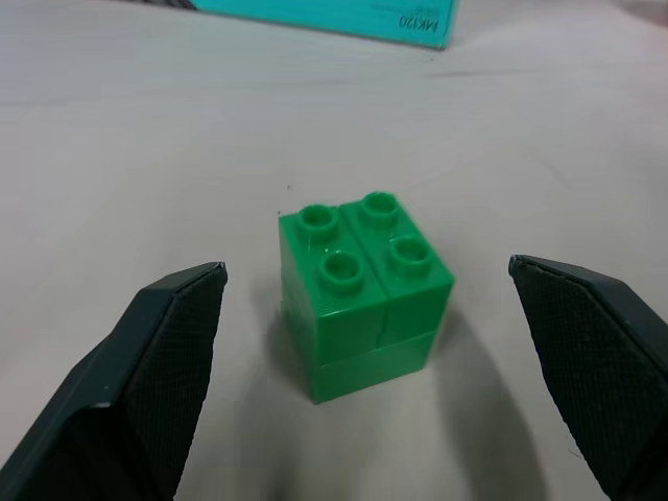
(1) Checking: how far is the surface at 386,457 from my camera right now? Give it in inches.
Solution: 4 in
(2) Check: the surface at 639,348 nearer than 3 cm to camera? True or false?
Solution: false
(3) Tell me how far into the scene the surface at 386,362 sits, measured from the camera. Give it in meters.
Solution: 0.11 m
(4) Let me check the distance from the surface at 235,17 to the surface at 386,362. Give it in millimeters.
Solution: 334 mm
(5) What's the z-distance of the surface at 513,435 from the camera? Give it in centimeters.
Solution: 11 cm
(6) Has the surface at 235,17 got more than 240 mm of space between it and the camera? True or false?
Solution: true
